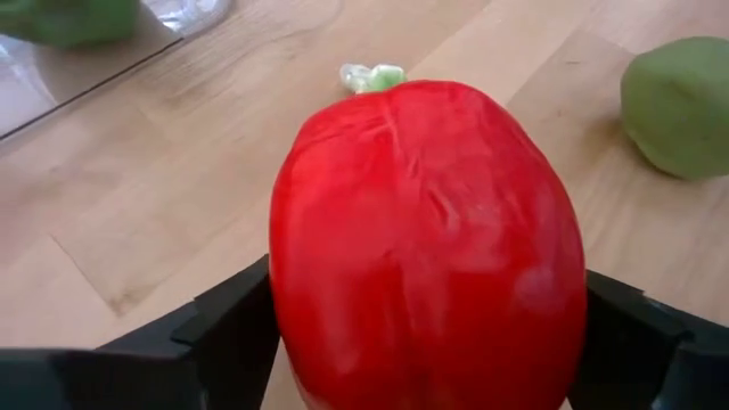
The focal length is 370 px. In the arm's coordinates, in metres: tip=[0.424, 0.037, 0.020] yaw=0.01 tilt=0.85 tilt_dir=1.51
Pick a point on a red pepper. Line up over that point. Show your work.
Red pepper: at (427, 246)
Going straight down, the gripper lands at: (401, 272)
Gap right in the image ~ -0.003 m
Gap up in the image ~ -0.010 m, after correcting for the viewing angle (in raw pixels, the point is above the landing spot)
Image right, in the arm's axes = (cos(yaw), sin(yaw)) = (cos(0.01), sin(0.01)) = (1.000, 0.010)
Image up, in the arm's axes = (-sin(yaw), cos(yaw)) = (-0.010, 1.000)
Move = gap right * image right + gap up * image up = -0.003 * (1.000, 0.010) + (-0.010) * (-0.010, 1.000) = (-0.003, -0.010) m
Target = tip + move = (0.424, 0.037) + (-0.003, -0.010) = (0.421, 0.027) m
Length of the move = sqrt((-0.003)**2 + (-0.010)**2) = 0.010 m
Lined up already (within 0.02 m)? 0.010 < 0.02, so yes
